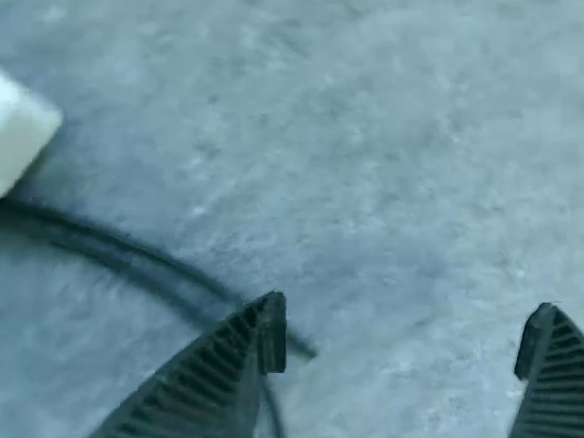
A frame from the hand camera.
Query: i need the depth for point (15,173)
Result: 5.3 inches.
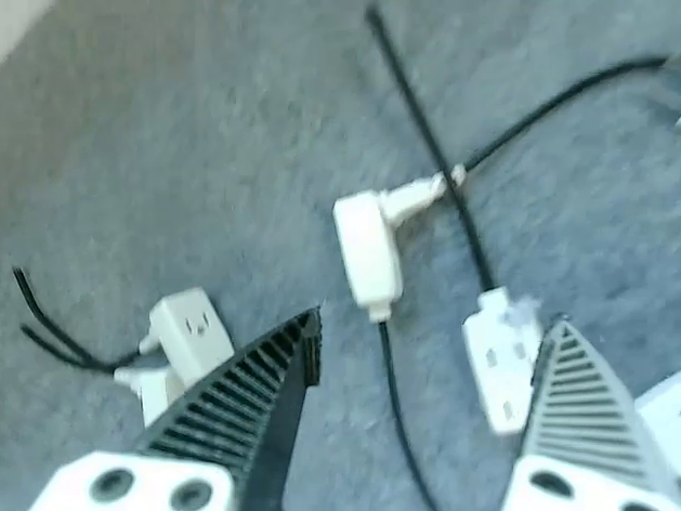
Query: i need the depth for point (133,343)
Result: 13.3 inches.
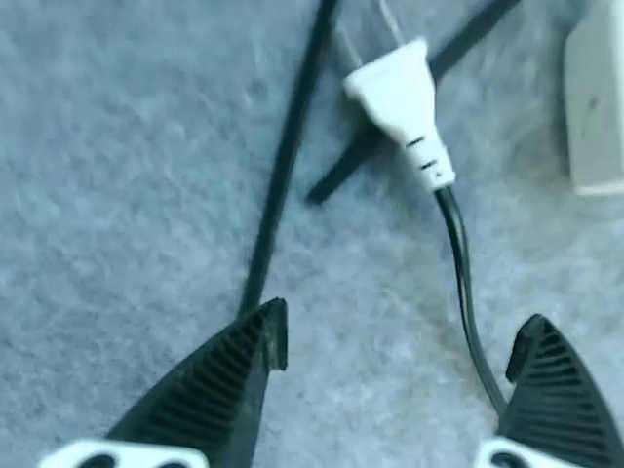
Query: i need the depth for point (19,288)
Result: 5.2 inches.
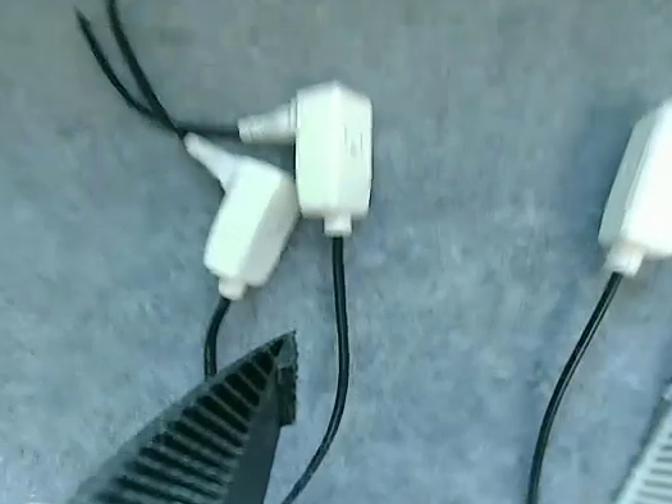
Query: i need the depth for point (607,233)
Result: 8.8 inches.
